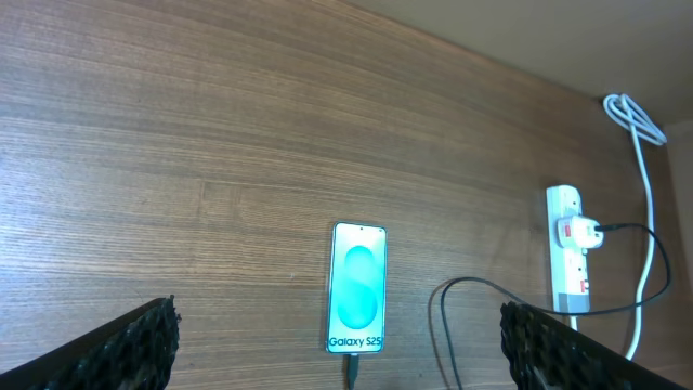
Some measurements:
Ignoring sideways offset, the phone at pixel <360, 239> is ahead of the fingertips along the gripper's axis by 28.4 centimetres.
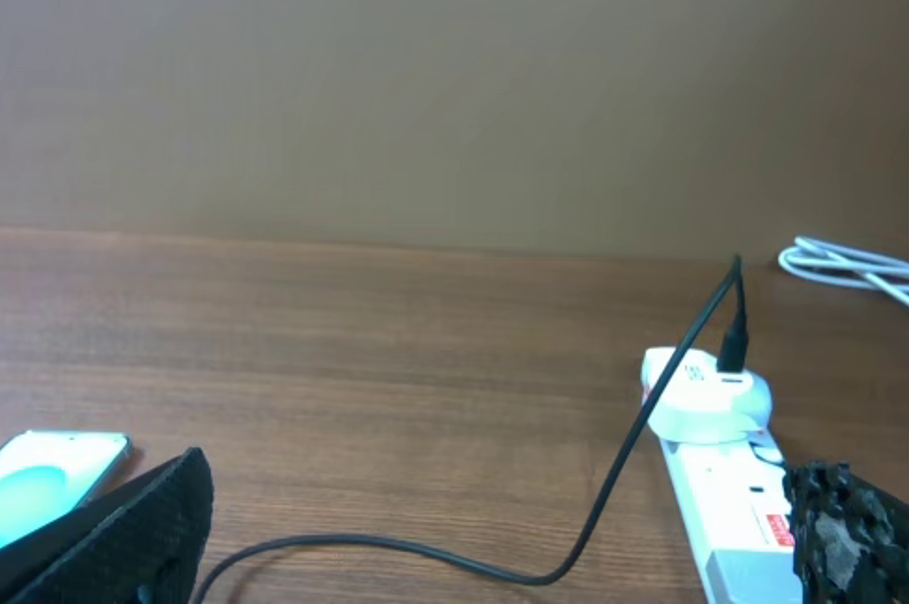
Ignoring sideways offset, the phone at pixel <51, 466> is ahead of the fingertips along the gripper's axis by 17.5 centimetres.
